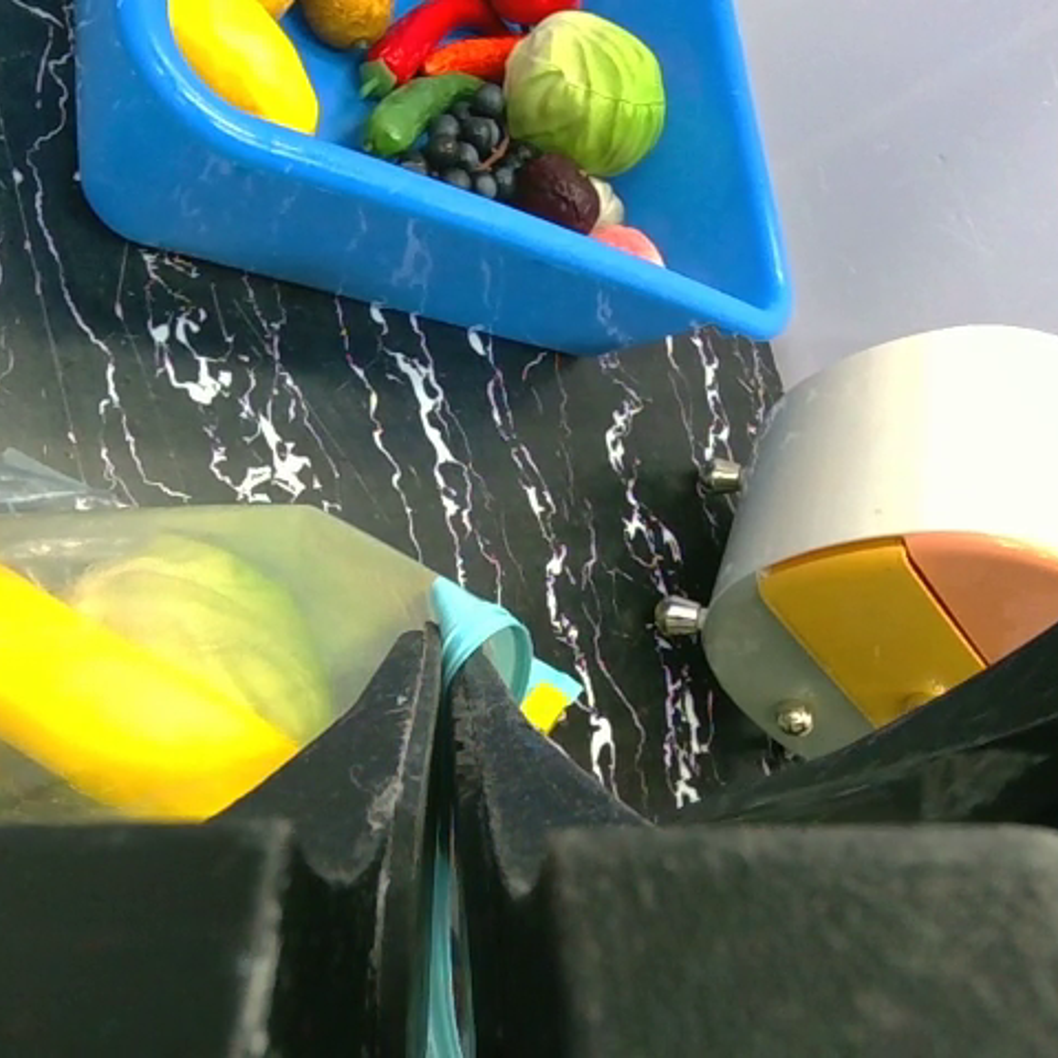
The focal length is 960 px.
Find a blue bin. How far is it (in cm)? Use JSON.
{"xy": [236, 192], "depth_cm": 36.7}
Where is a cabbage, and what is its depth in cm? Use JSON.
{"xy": [587, 104], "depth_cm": 53.2}
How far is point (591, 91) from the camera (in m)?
0.53
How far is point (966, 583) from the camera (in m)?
0.45
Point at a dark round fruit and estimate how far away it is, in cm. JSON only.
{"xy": [490, 100], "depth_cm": 54.3}
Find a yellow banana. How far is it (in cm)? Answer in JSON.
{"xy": [139, 732], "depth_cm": 22.4}
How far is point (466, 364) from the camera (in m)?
0.54
